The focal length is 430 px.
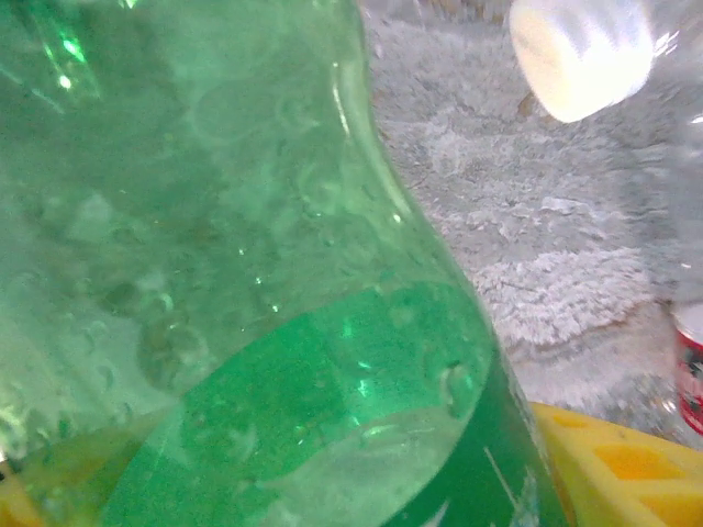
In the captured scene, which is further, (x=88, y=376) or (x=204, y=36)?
(x=88, y=376)

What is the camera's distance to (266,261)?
0.176 meters

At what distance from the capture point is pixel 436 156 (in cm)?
16.0

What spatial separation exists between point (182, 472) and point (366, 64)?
14.4 cm

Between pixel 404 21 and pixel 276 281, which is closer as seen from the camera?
pixel 404 21

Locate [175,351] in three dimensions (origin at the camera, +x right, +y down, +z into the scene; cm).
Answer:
(-7.8, 3.9, 18.8)

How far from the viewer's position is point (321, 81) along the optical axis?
6.34 inches

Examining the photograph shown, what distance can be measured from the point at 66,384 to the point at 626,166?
25.2 cm

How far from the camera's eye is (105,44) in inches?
6.64

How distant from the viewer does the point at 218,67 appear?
165 millimetres

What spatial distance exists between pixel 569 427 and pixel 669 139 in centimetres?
12.5

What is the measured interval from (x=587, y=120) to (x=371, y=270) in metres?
0.094

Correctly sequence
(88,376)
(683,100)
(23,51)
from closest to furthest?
(683,100)
(23,51)
(88,376)

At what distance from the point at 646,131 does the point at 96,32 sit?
21.1cm

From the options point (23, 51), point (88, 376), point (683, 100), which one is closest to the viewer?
point (683, 100)

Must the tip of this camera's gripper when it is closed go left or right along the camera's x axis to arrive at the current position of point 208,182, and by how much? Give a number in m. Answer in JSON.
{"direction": "left", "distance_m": 0.060}

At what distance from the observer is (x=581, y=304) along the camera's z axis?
16.3 centimetres

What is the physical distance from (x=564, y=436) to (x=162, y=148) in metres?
0.170

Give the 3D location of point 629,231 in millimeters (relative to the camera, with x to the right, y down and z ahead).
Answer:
(102, -12, 156)

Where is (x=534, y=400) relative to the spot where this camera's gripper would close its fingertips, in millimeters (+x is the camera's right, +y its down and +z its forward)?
(72, 20, 79)

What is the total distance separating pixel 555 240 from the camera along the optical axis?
0.160 meters

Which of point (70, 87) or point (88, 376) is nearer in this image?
point (70, 87)

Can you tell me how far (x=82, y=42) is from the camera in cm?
17.0

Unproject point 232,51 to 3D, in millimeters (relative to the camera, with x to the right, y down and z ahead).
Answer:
(-46, -81, 163)

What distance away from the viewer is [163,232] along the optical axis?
18.0cm

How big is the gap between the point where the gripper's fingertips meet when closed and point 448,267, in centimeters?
8.8

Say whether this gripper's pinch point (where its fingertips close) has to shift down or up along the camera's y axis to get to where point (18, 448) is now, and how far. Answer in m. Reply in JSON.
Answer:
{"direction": "down", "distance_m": 0.054}
